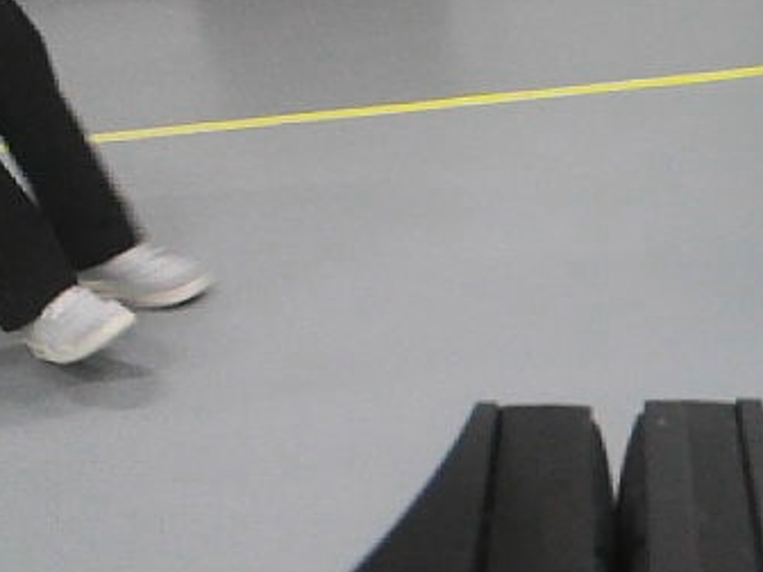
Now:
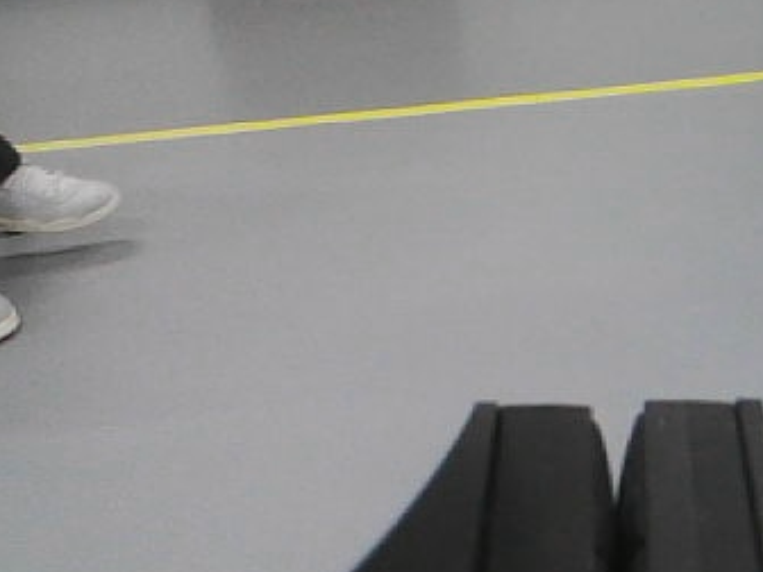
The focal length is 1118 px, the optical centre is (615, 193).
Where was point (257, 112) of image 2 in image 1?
[250, 110]
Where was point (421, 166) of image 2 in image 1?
[413, 163]
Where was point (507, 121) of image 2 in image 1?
[498, 118]
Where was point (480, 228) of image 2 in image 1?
[472, 222]
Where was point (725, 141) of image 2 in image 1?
[714, 137]
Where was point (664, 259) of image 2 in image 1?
[654, 252]
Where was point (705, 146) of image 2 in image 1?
[694, 141]
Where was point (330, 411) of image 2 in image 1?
[325, 403]
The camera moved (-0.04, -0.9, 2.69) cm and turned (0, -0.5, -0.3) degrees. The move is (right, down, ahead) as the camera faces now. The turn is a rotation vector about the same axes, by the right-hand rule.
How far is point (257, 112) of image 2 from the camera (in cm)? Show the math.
In image 1: (250, 110)
Lens distortion: small
Corrected for the turn = (250, 110) rotated by (0, 0.5, 0.3) degrees = (261, 108)
Parallax in x = 261 - 257 = 4 px, too small to triangulate
Estimated depth ≈ 260.4 cm
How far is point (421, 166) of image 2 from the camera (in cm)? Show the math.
In image 1: (413, 163)
Lens distortion: small
Corrected for the turn = (413, 163) rotated by (0, 0.5, 0.3) degrees = (423, 162)
Parallax in y = 162 - 166 = -4 px, too small to triangulate
Estimated depth ≈ 225.0 cm
